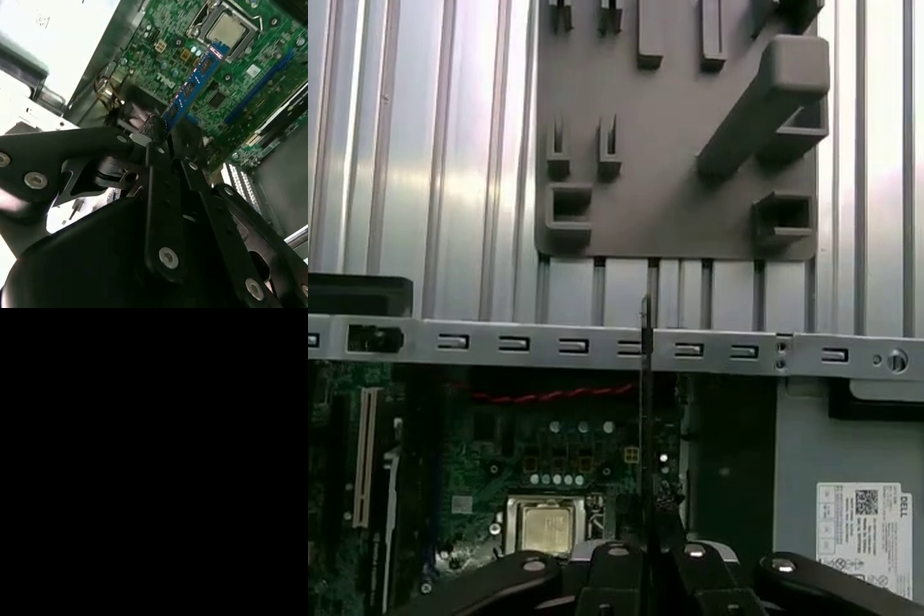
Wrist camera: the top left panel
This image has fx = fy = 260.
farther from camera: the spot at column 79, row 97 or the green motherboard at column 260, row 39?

the green motherboard at column 260, row 39

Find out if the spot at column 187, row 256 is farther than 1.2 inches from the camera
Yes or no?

yes

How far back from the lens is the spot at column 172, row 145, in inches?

5.6 inches

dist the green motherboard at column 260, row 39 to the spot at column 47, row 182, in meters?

0.300 meters

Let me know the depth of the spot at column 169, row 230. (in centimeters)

7.5 centimeters

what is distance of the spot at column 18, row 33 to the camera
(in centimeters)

17.3 centimeters

